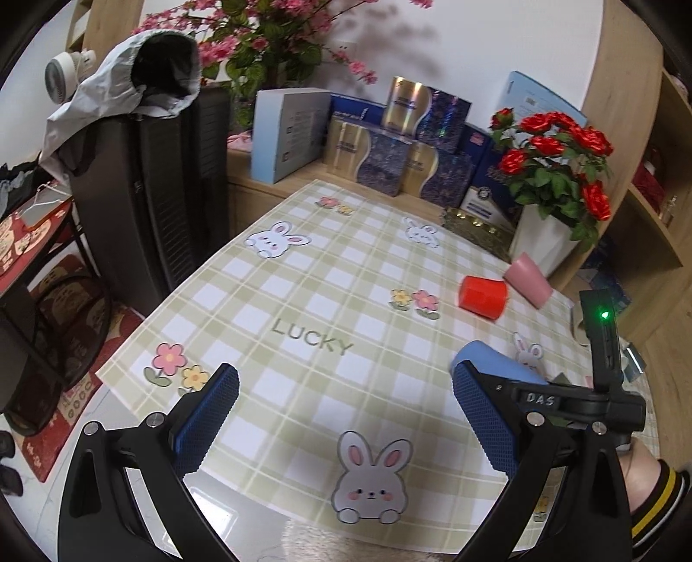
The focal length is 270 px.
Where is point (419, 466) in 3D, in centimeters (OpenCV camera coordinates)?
(7.4, 17.8, 21.3)

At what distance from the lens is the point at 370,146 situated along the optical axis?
627 millimetres

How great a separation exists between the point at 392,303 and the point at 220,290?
232 mm

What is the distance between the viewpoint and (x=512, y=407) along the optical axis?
7.1 centimetres

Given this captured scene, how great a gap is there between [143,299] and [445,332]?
74.5 centimetres

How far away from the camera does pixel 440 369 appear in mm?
303

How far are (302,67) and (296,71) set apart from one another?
34 millimetres

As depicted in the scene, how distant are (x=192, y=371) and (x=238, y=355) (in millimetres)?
55

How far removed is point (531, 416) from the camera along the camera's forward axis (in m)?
0.06

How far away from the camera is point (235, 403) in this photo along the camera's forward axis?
0.736ft

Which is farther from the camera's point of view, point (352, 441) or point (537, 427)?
point (352, 441)

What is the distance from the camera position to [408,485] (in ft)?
0.65

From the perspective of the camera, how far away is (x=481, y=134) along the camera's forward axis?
589 mm

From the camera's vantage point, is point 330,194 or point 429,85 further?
point 429,85

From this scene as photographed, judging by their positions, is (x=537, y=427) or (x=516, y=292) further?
(x=516, y=292)

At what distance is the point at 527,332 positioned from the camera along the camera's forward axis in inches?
15.27

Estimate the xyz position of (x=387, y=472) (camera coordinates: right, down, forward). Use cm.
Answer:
(4.1, 17.5, 20.6)

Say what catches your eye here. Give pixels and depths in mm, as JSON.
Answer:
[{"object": "red cup", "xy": [482, 298], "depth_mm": 356}, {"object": "dark appliance", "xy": [152, 194], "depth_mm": 393}]
